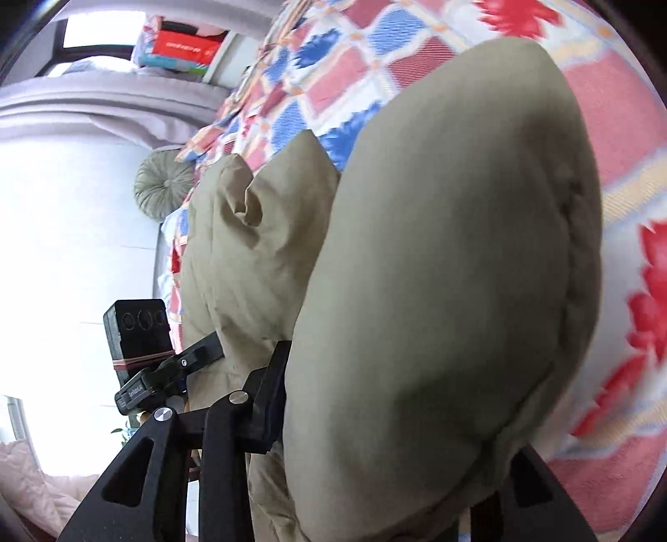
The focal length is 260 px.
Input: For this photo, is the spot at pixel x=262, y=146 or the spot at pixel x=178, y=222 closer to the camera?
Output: the spot at pixel x=262, y=146
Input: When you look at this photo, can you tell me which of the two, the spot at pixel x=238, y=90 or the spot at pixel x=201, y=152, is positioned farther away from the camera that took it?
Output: the spot at pixel x=201, y=152
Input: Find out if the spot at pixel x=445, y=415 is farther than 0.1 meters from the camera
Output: no
